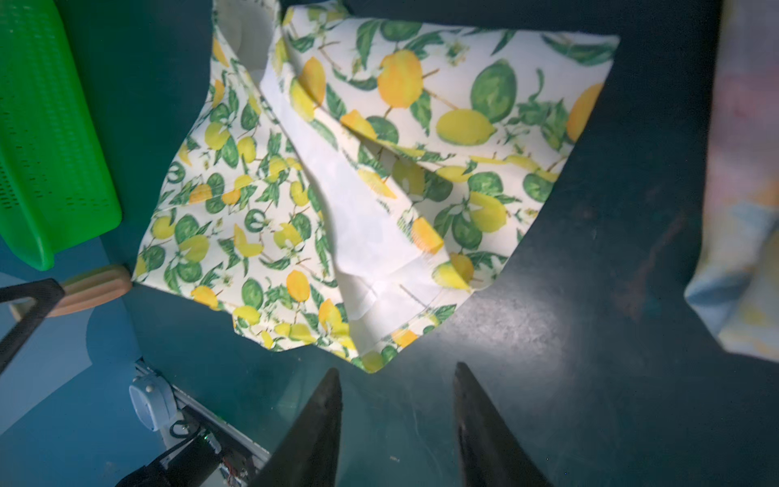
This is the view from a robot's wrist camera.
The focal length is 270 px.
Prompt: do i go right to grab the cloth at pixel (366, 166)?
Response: no

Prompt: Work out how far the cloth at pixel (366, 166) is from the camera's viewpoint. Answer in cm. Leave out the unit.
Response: 15.4

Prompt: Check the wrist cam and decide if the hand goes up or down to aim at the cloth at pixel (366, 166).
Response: up

